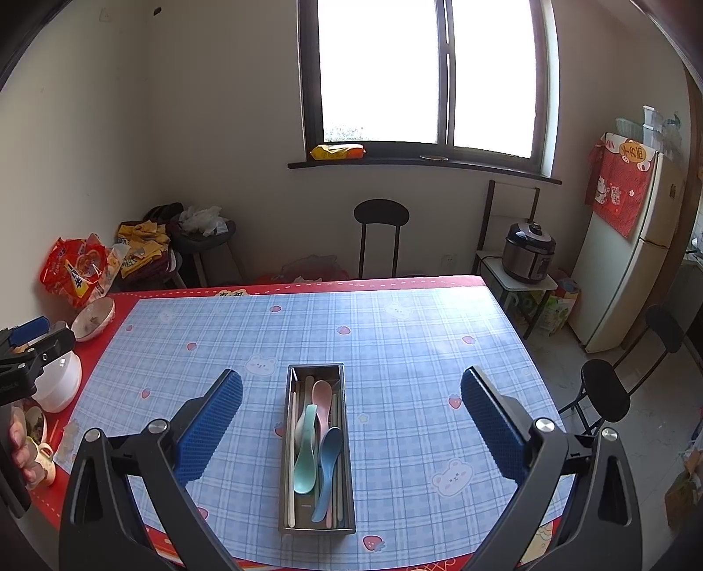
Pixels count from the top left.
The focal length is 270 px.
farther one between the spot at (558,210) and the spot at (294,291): spot at (558,210)
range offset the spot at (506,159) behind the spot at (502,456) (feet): 4.0
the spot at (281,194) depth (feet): 4.1
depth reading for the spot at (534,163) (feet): 4.2
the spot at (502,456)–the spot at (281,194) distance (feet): 4.5
